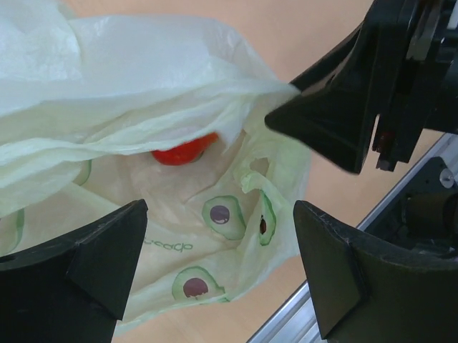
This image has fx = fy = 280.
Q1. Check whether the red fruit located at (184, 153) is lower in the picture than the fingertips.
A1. no

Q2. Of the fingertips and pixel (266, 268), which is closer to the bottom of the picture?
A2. pixel (266, 268)

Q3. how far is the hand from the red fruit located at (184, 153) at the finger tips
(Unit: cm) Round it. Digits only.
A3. 13

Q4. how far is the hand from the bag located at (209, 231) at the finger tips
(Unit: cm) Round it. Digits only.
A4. 16

